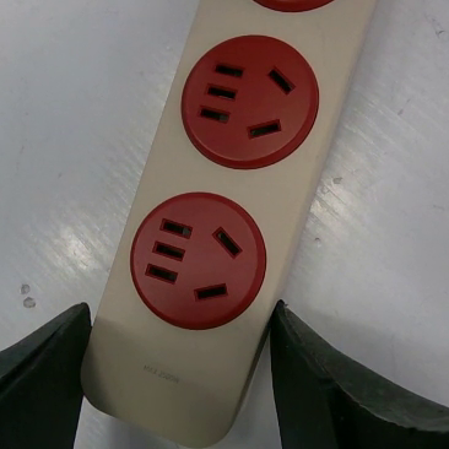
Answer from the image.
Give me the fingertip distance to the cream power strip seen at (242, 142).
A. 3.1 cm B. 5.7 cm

B

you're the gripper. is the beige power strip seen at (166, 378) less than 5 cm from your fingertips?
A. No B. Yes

B

